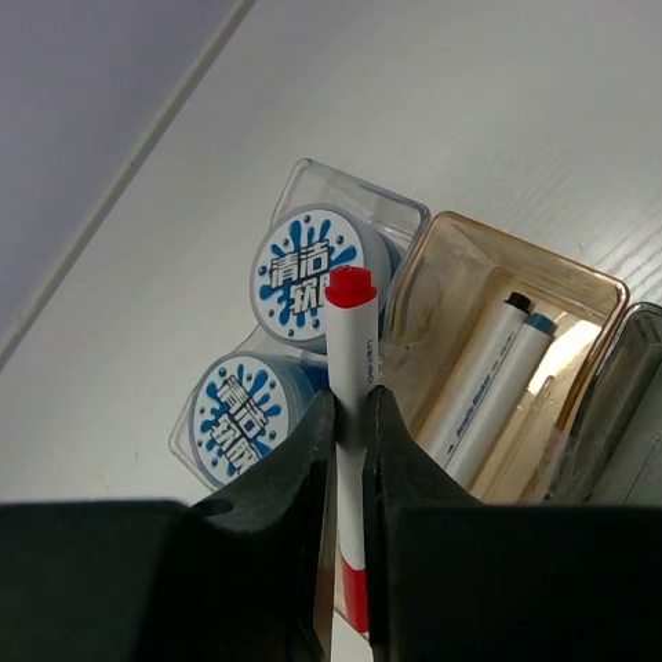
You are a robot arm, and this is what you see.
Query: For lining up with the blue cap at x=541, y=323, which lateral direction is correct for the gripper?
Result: right
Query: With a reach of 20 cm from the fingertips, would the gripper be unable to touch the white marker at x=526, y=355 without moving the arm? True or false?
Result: False.
